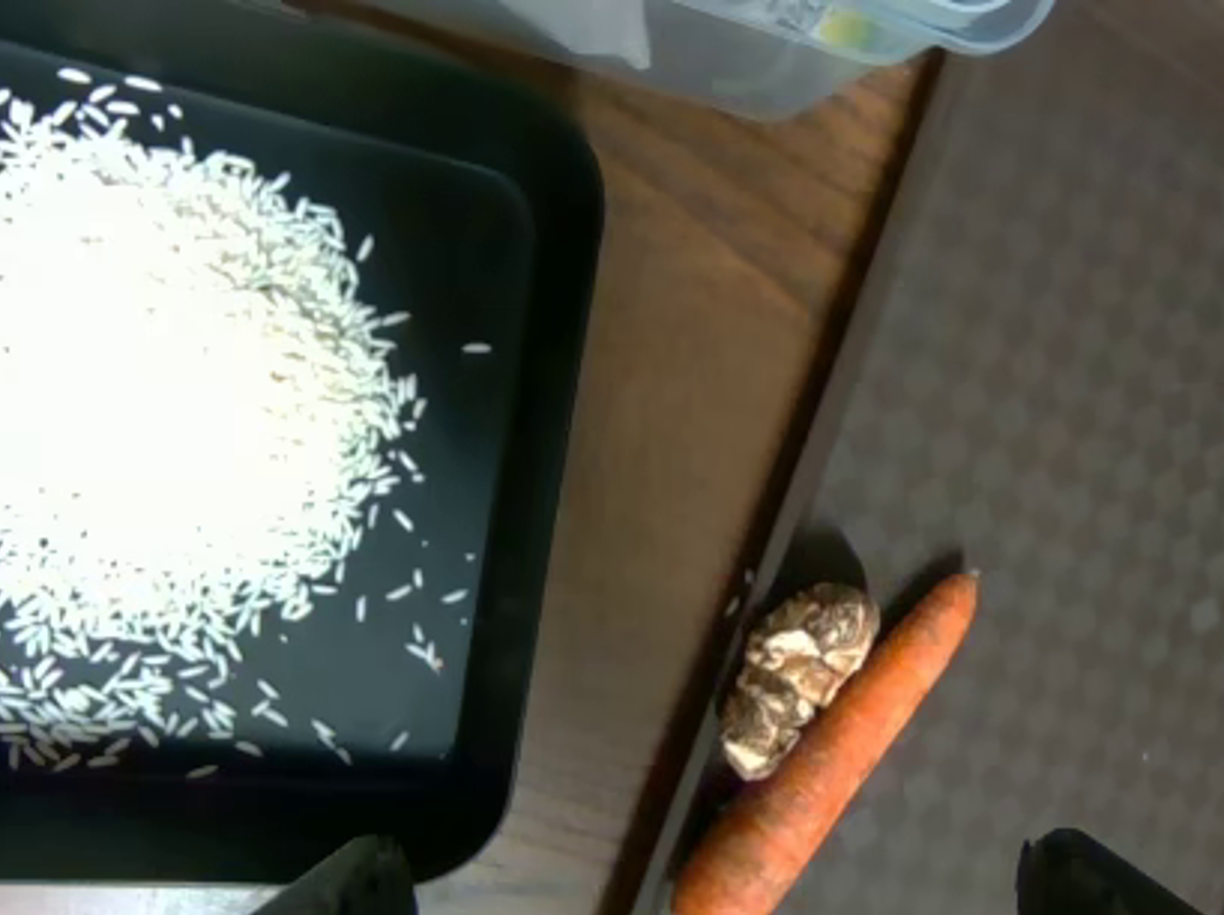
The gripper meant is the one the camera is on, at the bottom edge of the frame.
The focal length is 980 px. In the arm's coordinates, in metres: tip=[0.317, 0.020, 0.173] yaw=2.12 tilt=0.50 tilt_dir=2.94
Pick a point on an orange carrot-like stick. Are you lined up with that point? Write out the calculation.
Orange carrot-like stick: at (761, 841)
Spot straight below the gripper: (483, 602)
Error right in the picture ≈ 0.071 m
Error up in the picture ≈ -0.067 m
Picture right, in the arm's axes = (cos(yaw), sin(yaw)) = (cos(2.12), sin(2.12)) = (-0.522, 0.853)
Picture up, in the arm's axes = (-sin(yaw), cos(yaw)) = (-0.853, -0.522)
Move = error right × picture right + error up × picture up = 0.071 × (-0.522, 0.853) + (-0.067) × (-0.853, -0.522) = (0.020, 0.096) m
New position = tip + move = (0.317, 0.020) + (0.020, 0.096) = (0.337, 0.116) m
Distance to move = √(0.020² + 0.096²) = 0.098 m
Lined up (within 0.02 m)? 0.098 ≥ 0.02, so no
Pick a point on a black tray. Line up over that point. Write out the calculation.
Black tray: at (444, 159)
Spot straight below the gripper: (483, 602)
Error right in the picture ≈ -0.008 m
Error up in the picture ≈ 0.114 m
Picture right, in the arm's axes = (cos(yaw), sin(yaw)) = (cos(2.12), sin(2.12)) = (-0.522, 0.853)
Picture up, in the arm's axes = (-sin(yaw), cos(yaw)) = (-0.853, -0.522)
Move = error right × picture right + error up × picture up = -0.008 × (-0.522, 0.853) + 0.114 × (-0.853, -0.522) = (-0.093, -0.066) m
New position = tip + move = (0.317, 0.020) + (-0.093, -0.066) = (0.224, -0.046) m
Distance to move = √((-0.093)² + (-0.066)²) = 0.114 m
Already lined up (within 0.02 m)? 0.114 ≥ 0.02, so no
